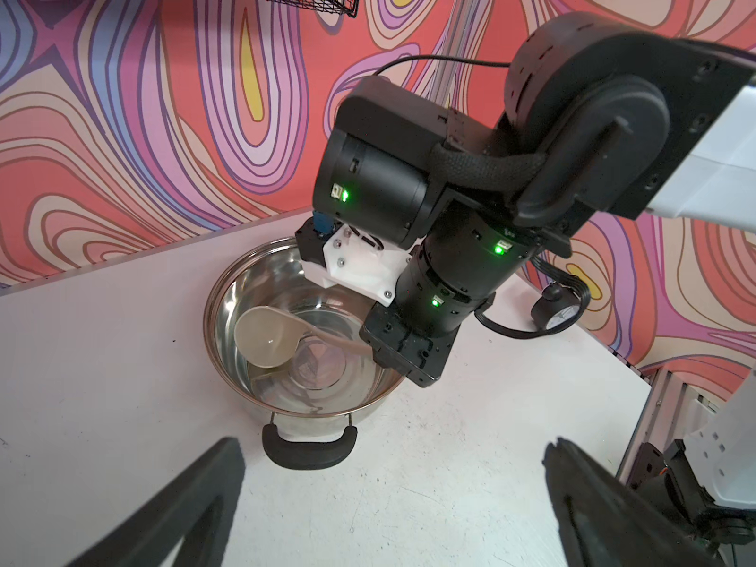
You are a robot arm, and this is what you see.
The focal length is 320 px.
Prompt: How far are you from the steel pot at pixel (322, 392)? Measure from the fingertips. [m]
Response: 0.375 metres

Prompt: Compute the depth of the black side handle at pixel (306, 455) in camera coordinates. [m]
Response: 0.280 metres

Prompt: Tell me the sideways distance I'd have to cover to line up with the black side handle at pixel (306, 455). [m]
Response: 0.078 metres to the left

